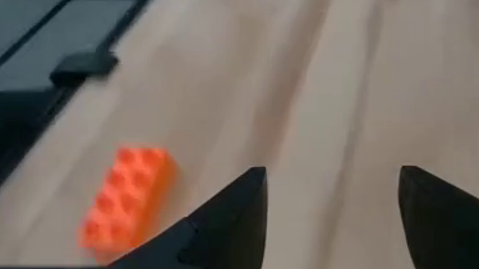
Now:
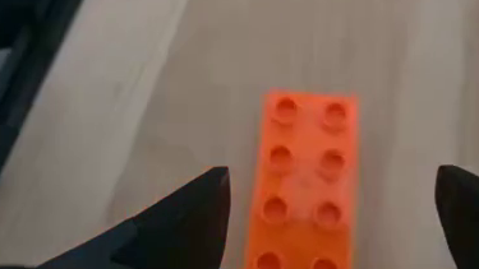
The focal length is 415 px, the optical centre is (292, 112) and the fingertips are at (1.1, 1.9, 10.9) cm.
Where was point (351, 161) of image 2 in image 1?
[150, 177]
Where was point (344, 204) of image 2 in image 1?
[141, 199]
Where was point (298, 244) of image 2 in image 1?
[110, 219]
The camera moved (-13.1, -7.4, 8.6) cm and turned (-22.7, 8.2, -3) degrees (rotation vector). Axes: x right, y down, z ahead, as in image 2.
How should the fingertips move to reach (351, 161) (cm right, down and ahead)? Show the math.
Same point in image 1: (150, 177)
Lens distortion: small
With the camera's turn undone = (150, 177) rotated by (22.7, -8.2, 3) degrees = (76, -1)
Parallax in x = 76 − 351 = -275 px
Pixels from centre = 76 − 292 = -216 px
Depth = (focal length × move right − pixels from centre × move ahead) ÷ parallax = (415 × (-13.1) − (-216) × 8.6) ÷ (-275) = (-5436.5 − (-1857.6)) ÷ (-275) = -3578.9 ÷ (-275) = 13.0 cm
Right of the camera = (x − centre x) × depth ÷ focal length = (351 − 292) × 13.0 ÷ 415 = 1.8 cm
Down from the camera = (y − centre y) × depth ÷ focal length = (161 − 112) × 13.0 ÷ 415 = 1.5 cm
Offset = (right, down, depth) − fingertips = (1.8, 1.5, 13.0) − (1.1, 1.9, 10.9) = (0.7, -0.4, 2.1) cm
Between the fingers? no
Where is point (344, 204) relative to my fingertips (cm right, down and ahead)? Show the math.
Same point in image 1: (141, 199)
Lens distortion: small
With the camera's turn undone = (141, 199) rotated by (22.7, -8.2, 3) degrees = (69, 22)
Parallax in x = 69 − 344 = -275 px
Pixels from centre = 69 − 292 = -223 px
Depth = (focal length × move right − pixels from centre × move ahead) ÷ parallax = (415 × (-13.1) − (-223) × 8.6) ÷ (-275) = (-5436.5 − (-1917.8)) ÷ (-275) = -3518.7 ÷ (-275) = 12.8 cm
Right of the camera = (x − centre x) × depth ÷ focal length = (344 − 292) × 12.8 ÷ 415 = 1.6 cm
Down from the camera = (y − centre y) × depth ÷ focal length = (204 − 112) × 12.8 ÷ 415 = 2.8 cm
Offset = (right, down, depth) − fingertips = (1.6, 2.8, 12.8) − (1.1, 1.9, 10.9) = (0.5, 0.9, 1.9) cm
Between the fingers? maybe
